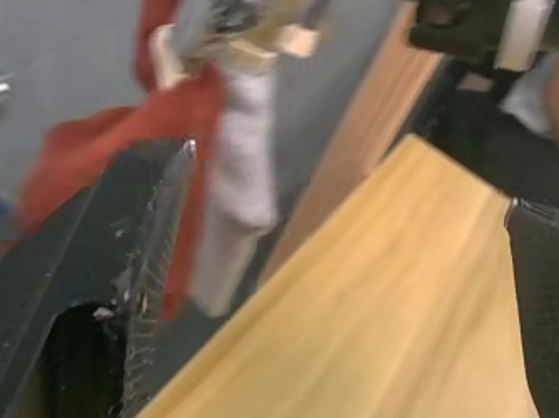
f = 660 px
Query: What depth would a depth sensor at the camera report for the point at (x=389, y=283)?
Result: About 473 millimeters
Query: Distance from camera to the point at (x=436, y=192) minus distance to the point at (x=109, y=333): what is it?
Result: About 490 millimeters
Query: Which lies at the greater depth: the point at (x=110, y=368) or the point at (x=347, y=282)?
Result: The point at (x=347, y=282)
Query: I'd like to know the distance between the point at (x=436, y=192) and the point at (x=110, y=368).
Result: About 512 millimeters
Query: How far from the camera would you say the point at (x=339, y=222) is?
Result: About 514 millimeters
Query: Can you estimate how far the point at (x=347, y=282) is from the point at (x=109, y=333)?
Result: About 411 millimeters
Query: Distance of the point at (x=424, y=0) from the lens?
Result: About 216 millimeters
